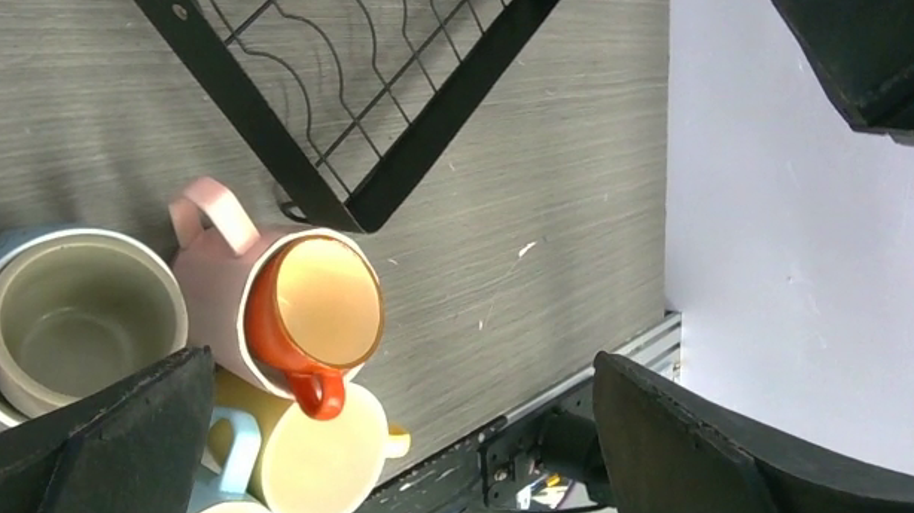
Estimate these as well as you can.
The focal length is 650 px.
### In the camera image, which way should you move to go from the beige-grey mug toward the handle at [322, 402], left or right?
right

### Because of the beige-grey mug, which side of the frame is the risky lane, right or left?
left

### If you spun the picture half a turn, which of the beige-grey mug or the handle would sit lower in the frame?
the beige-grey mug

